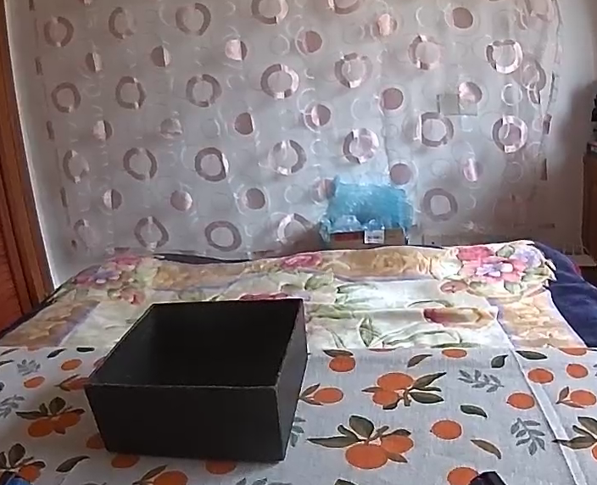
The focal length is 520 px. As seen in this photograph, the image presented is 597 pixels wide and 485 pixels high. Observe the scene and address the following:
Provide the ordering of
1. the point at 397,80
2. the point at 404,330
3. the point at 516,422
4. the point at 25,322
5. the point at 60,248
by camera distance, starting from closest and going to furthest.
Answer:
the point at 516,422 → the point at 404,330 → the point at 25,322 → the point at 397,80 → the point at 60,248

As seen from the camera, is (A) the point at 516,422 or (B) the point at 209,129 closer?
(A) the point at 516,422

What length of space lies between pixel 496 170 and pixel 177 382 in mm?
1951

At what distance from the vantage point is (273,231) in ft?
7.398

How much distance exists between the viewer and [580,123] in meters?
1.994

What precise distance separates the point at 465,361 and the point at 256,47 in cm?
190.8

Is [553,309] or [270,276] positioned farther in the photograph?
[270,276]

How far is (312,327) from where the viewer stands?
3.713 feet

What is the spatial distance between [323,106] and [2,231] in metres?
1.337

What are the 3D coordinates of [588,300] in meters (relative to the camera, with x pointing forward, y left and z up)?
(1.145, -0.719, -0.113)

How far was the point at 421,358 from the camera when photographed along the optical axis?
15.98 inches

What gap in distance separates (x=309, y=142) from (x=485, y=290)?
112.4 centimetres

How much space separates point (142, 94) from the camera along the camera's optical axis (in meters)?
2.127

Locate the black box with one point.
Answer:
[197, 376]

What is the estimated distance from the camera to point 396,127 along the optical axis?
2119mm

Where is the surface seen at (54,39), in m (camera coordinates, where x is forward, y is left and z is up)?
(2.071, 1.062, 0.968)

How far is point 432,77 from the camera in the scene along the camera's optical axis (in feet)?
6.649

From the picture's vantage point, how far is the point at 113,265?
5.055ft
